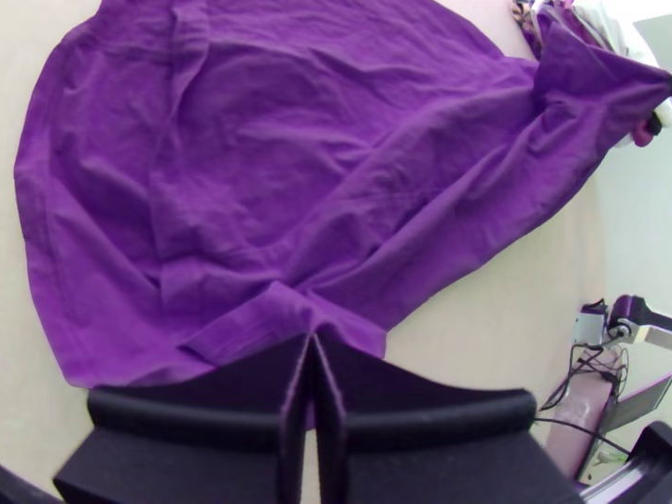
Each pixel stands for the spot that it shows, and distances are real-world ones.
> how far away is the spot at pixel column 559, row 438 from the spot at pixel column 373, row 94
The spot at pixel column 373, row 94 and the spot at pixel column 559, row 438 are 28.5 in apart.
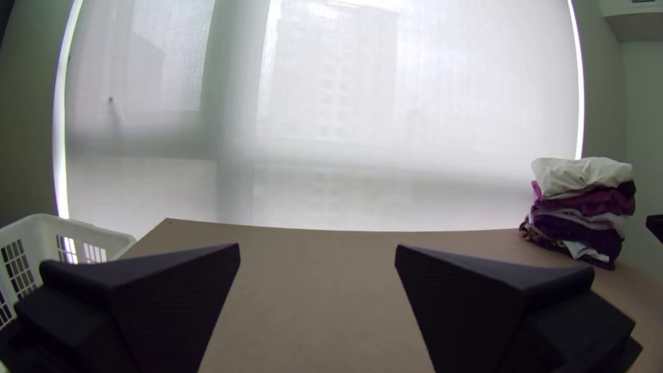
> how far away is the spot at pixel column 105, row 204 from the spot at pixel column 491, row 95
The spot at pixel column 491, row 95 and the spot at pixel column 105, row 204 are 44.6 in apart.
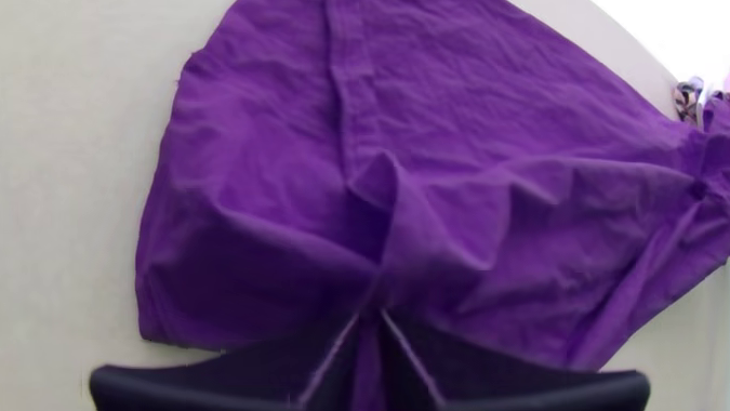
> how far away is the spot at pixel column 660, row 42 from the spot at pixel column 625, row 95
The spot at pixel column 625, row 95 and the spot at pixel column 660, row 42 are 14.2 in apart.
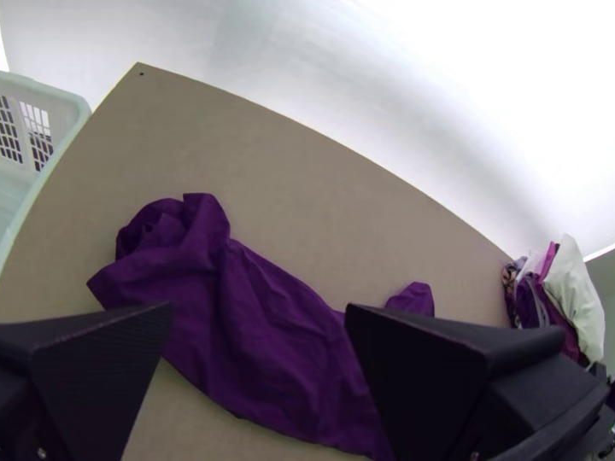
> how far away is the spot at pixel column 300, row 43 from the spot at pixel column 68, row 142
The spot at pixel column 68, row 142 and the spot at pixel column 300, row 43 are 14.2 in apart.
